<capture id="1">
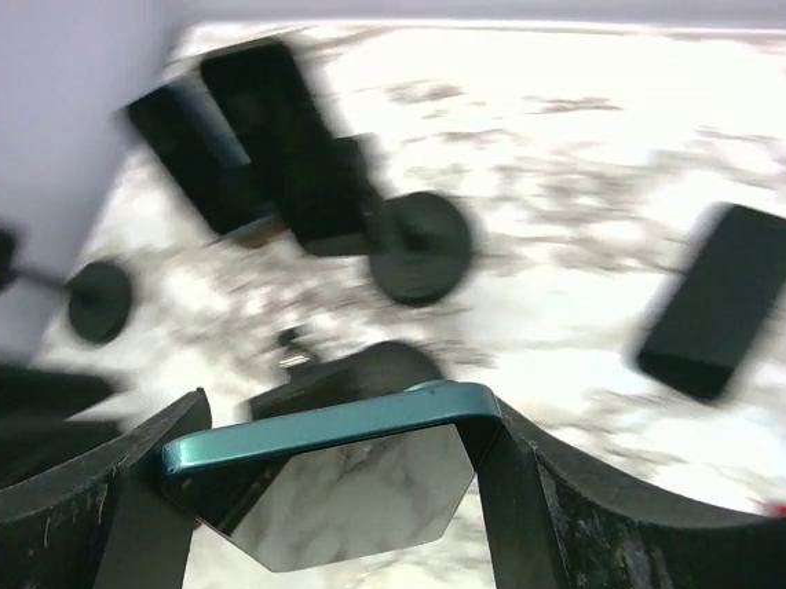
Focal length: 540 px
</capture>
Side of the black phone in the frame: left.
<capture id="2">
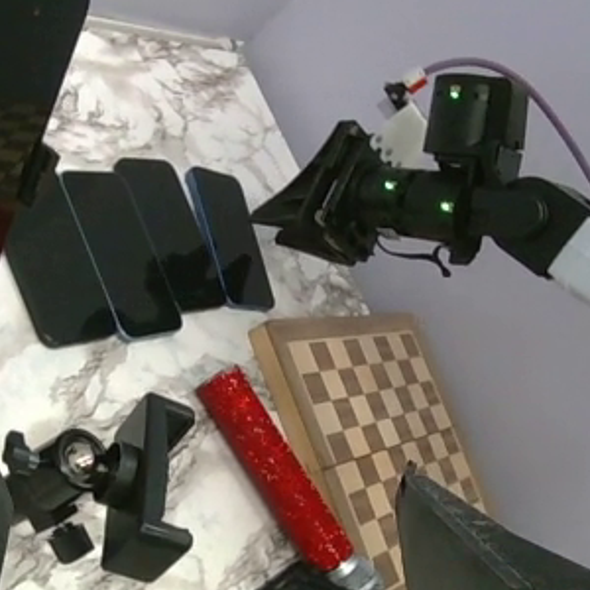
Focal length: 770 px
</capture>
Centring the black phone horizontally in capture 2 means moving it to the right.
